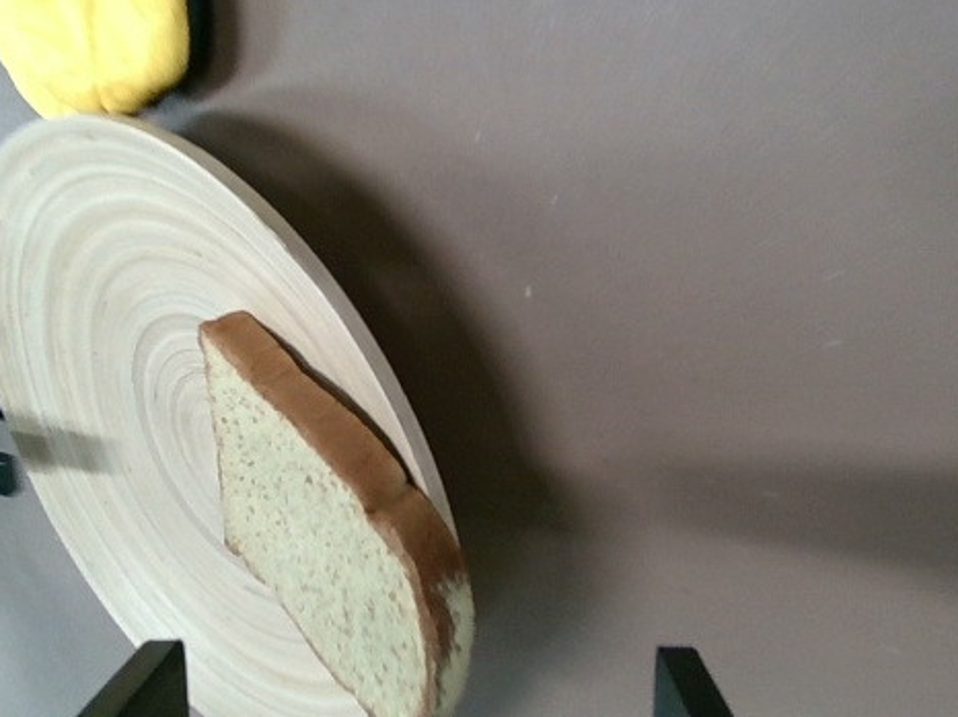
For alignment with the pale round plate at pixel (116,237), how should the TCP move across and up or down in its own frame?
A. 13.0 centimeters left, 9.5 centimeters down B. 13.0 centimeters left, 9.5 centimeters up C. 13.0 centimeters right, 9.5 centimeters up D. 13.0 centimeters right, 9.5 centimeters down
B
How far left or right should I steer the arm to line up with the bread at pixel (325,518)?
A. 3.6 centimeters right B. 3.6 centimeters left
B
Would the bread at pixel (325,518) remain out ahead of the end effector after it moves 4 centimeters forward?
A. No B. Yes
B
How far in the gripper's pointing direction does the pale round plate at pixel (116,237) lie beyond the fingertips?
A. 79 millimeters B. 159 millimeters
B
